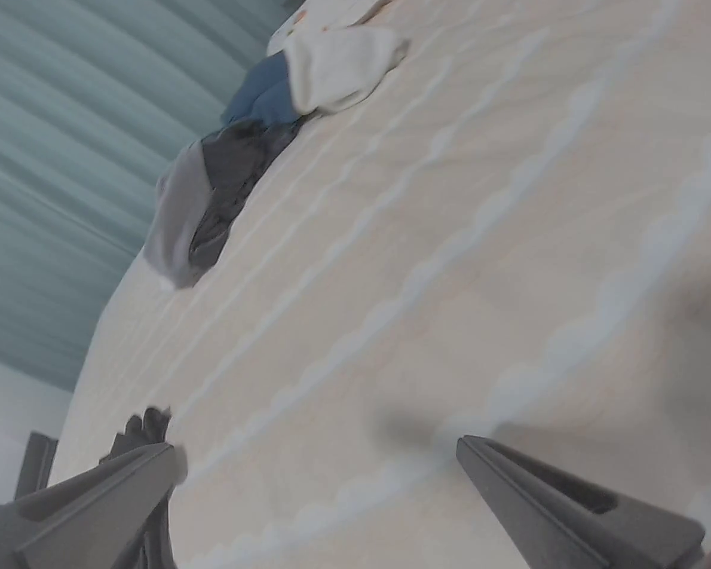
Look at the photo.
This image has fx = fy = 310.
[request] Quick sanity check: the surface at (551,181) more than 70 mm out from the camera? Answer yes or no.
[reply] Yes
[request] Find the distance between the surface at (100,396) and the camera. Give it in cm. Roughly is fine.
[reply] About 55 cm
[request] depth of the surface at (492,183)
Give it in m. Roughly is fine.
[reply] About 0.17 m
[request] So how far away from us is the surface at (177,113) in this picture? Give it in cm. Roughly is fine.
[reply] About 123 cm
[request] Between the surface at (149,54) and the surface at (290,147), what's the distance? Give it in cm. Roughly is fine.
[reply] About 132 cm
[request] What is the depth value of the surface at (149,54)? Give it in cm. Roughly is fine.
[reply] About 102 cm
